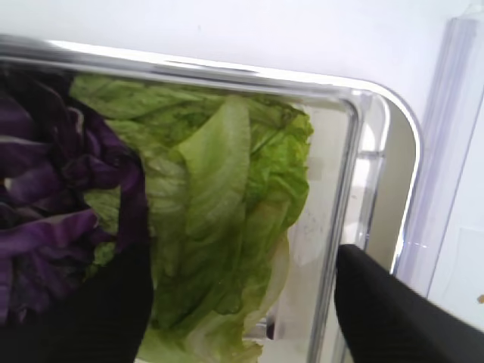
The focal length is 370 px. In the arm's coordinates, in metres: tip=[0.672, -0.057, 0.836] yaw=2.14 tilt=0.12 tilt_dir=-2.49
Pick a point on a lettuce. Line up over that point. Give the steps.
Lettuce: at (220, 228)
Going straight down, the gripper lands at: (243, 241)
Gap right in the picture ≈ -0.009 m
Gap up in the picture ≈ 0.007 m
Picture right, in the arm's axes = (cos(yaw), sin(yaw)) = (cos(2.14), sin(2.14)) = (-0.539, 0.842)
Picture up, in the arm's axes = (-sin(yaw), cos(yaw)) = (-0.842, -0.539)
Move = gap right × picture right + gap up × picture up = -0.009 × (-0.539, 0.842) + 0.007 × (-0.842, -0.539) = (-0.001, -0.011) m
New position = tip + move = (0.672, -0.057) + (-0.001, -0.011) = (0.671, -0.068) m
Distance to move = √((-0.001)² + (-0.011)²) = 0.011 m
Already lined up (within 0.02 m)? 0.011 < 0.02, so yes
